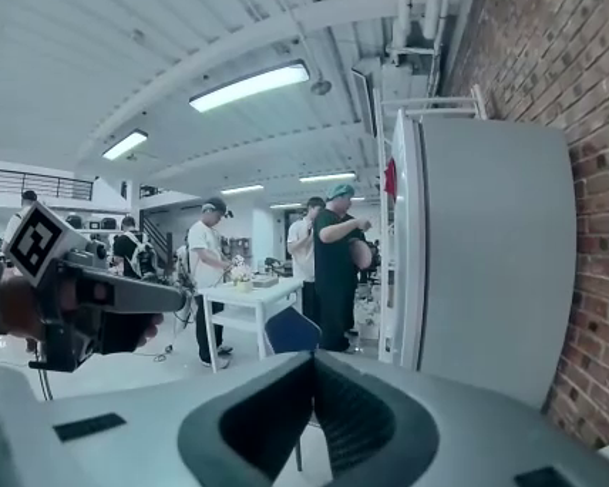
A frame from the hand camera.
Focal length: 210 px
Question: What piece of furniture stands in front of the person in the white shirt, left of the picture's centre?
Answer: Table

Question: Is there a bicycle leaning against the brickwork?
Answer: No

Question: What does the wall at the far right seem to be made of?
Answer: Brick

Question: depth of the white table near (252,296)
Answer: 4.6 feet

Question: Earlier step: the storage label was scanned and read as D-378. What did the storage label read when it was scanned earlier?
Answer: D-378

